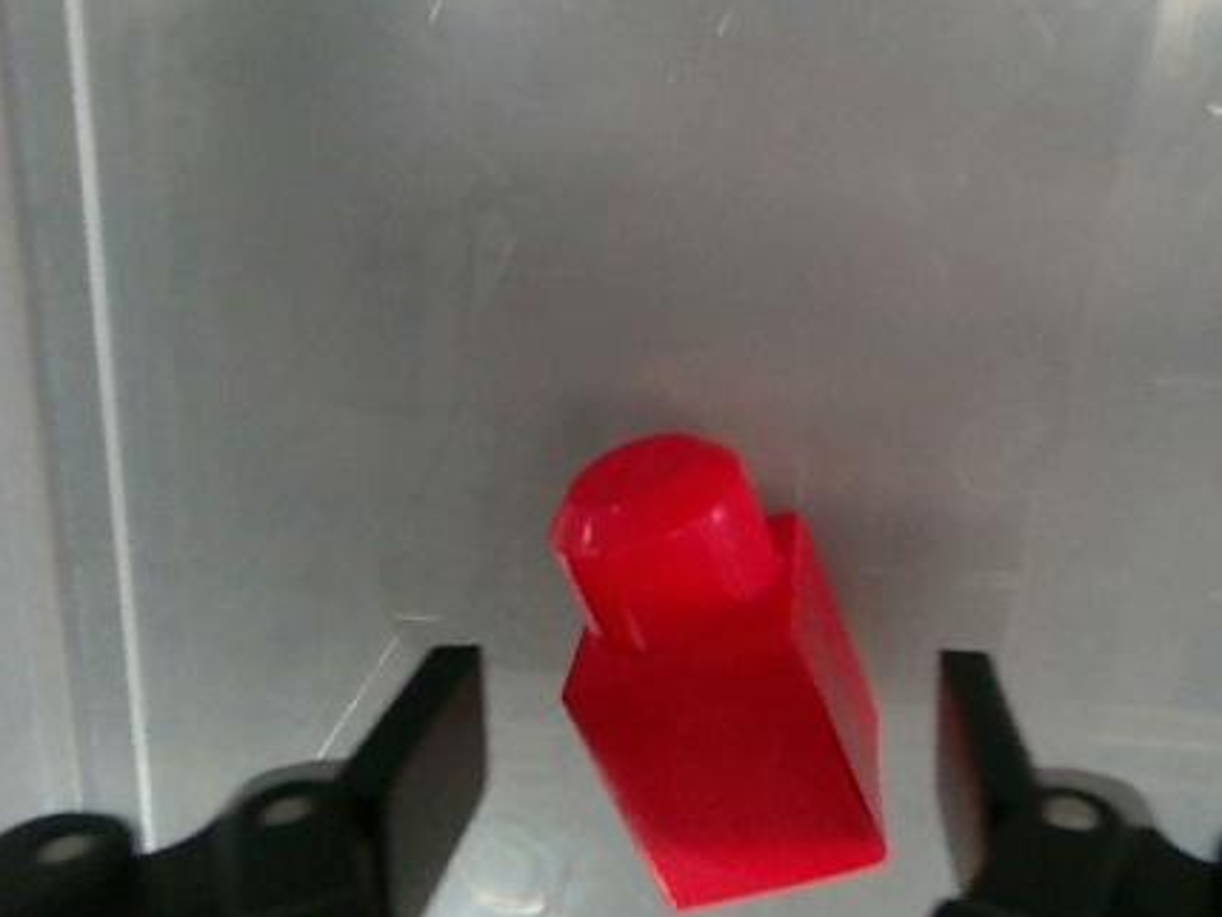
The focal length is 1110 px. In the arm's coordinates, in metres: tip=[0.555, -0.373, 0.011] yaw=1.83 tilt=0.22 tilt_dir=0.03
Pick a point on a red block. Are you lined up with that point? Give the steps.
Red block: at (712, 727)
Going straight down, the gripper lands at: (707, 742)
Error right in the image ≈ 0.003 m
Error up in the image ≈ 0.021 m
Image right, in the arm's axes = (cos(yaw), sin(yaw)) = (cos(1.83), sin(1.83)) = (-0.256, 0.967)
Image up, in the arm's axes = (-sin(yaw), cos(yaw)) = (-0.967, -0.256)
Move = error right × image right + error up × image up = 0.003 × (-0.256, 0.967) + 0.021 × (-0.967, -0.256) = (-0.021, -0.002) m
New position = tip + move = (0.555, -0.373) + (-0.021, -0.002) = (0.534, -0.375) m
Length of the move = √((-0.021)² + (-0.002)²) = 0.021 m
Lined up (within 0.02 m)? 0.021 ≥ 0.02, so no
